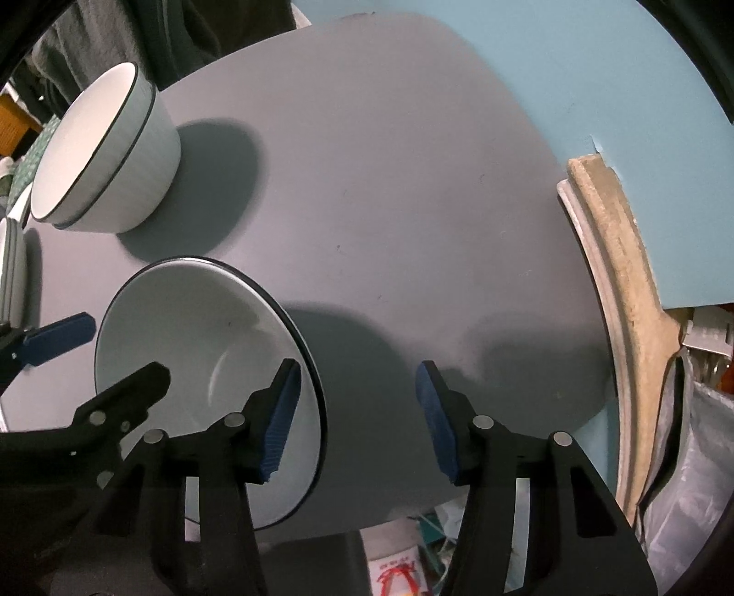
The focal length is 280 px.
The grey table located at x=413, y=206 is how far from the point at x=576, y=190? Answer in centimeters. About 9.7 cm
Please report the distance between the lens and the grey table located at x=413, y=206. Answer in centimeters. About 14.2 cm
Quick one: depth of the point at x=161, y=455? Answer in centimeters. About 5.4 cm
